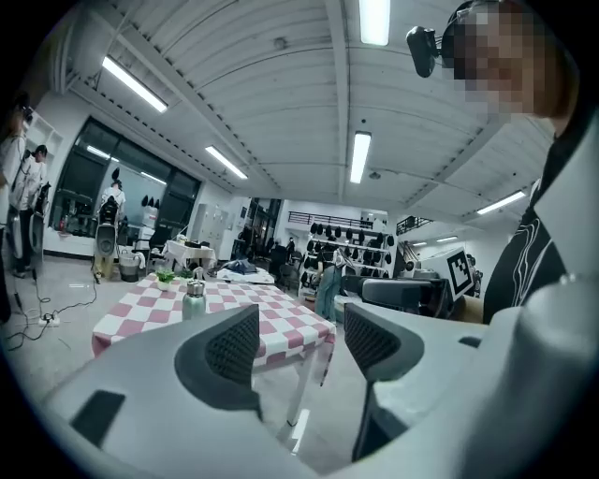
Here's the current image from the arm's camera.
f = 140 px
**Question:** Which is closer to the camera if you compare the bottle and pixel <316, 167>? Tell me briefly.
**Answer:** The nearer to the camera, of the bottle and pixel <316, 167>, is the bottle.

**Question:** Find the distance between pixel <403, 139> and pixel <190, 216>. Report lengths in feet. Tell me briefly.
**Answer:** A straight line from pixel <403, 139> to pixel <190, 216> would be 17.4 feet long.

